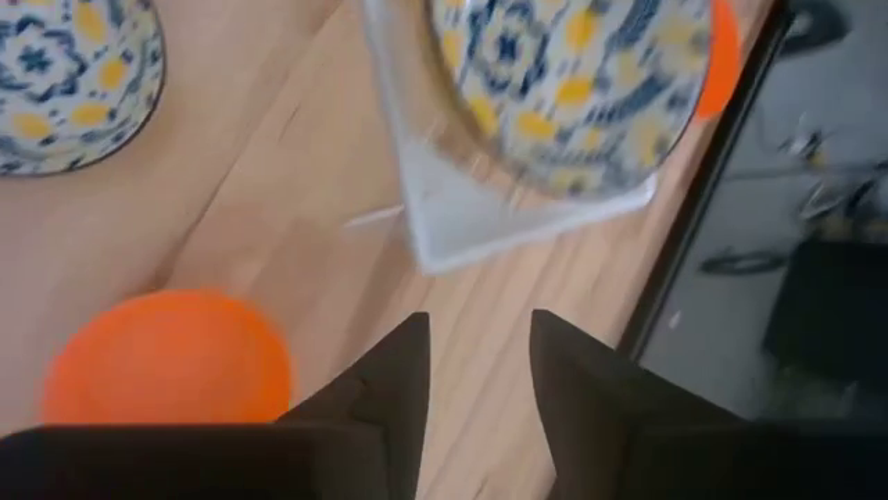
- How far does the hand need to go straight ahead to be even with the orange bowl at (x=176, y=360)?
A. 7.9 cm B. 24.2 cm C. 4.5 cm D. 13.8 cm
- D
- How far does the hand need to go straight ahead to be even with the top floral bowl at (x=81, y=46)?
A. 16.2 cm B. 24.1 cm
- A
- Up or down relative to the camera picture to get the arm pointing at the orange bowl at (x=176, y=360)?
A. down B. up
- A
- The top floral bowl at (x=81, y=46), left of the hand or right of it?
A. left B. right
- A
- In the wrist camera, up or down from the end effector centerline, how far is the top floral bowl at (x=81, y=46)?
A. 7.5 cm down B. 7.5 cm up
- B
